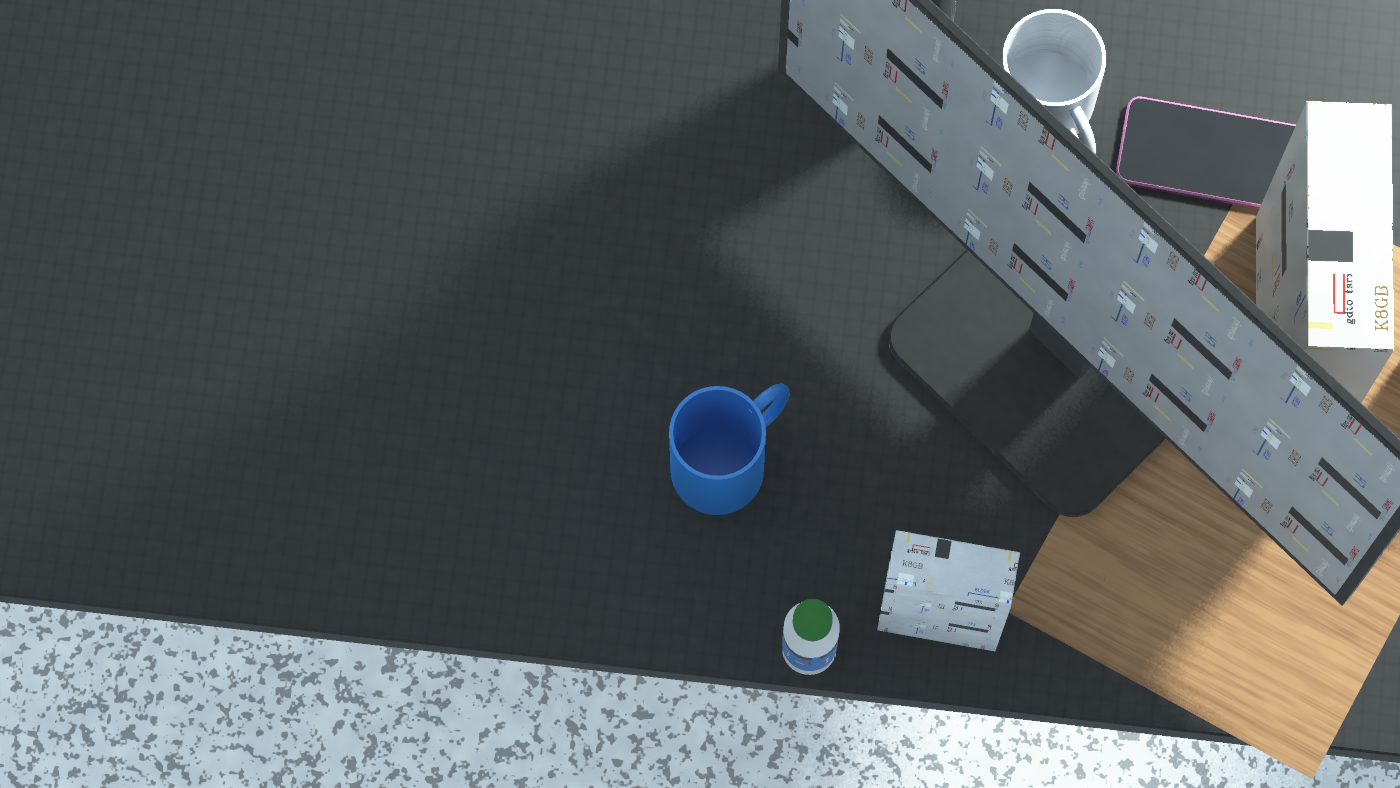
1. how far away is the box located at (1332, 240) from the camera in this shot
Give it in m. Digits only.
2.80
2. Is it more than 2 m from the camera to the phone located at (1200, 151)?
Yes
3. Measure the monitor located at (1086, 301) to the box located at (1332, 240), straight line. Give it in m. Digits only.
0.19
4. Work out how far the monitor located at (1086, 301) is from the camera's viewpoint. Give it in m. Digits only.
2.84
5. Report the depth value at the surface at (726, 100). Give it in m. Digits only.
3.12
